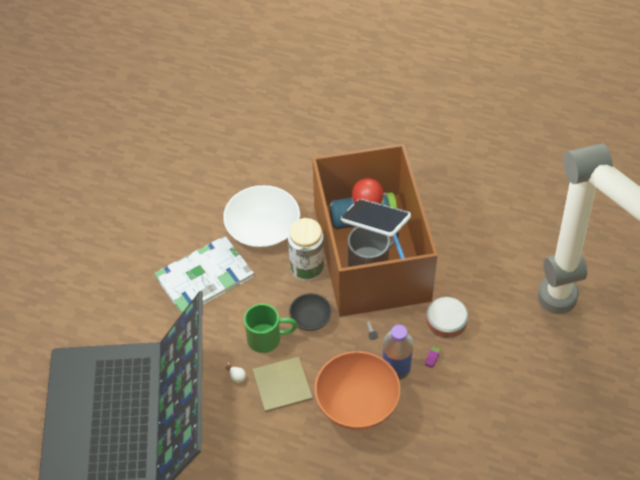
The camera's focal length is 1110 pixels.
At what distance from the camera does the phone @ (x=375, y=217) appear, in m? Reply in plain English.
Estimated at 2.30 m.
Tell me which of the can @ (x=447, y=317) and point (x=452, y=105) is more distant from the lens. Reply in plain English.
It's point (x=452, y=105).
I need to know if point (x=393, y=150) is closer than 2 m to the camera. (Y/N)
N
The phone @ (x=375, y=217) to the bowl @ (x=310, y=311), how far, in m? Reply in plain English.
About 0.24 m, straight-line.
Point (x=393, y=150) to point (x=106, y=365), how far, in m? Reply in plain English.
Somewhere around 0.75 m.
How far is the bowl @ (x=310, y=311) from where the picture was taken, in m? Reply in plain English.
Roughly 2.34 m.
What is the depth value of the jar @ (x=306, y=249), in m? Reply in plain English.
I'd estimate 2.29 m.
